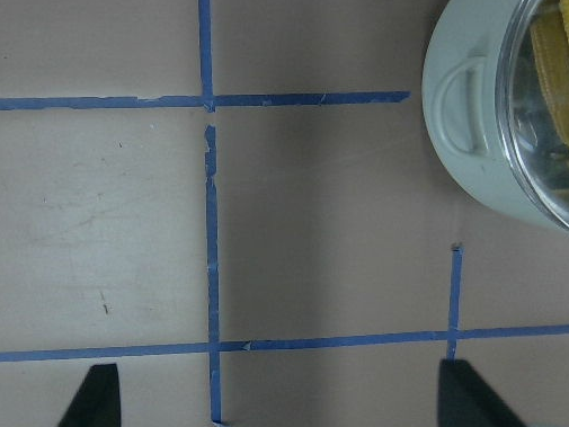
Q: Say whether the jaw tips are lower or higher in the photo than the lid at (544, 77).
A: Lower
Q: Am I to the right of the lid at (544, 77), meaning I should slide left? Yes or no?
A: No
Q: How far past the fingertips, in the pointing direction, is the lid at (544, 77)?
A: 30.5 cm
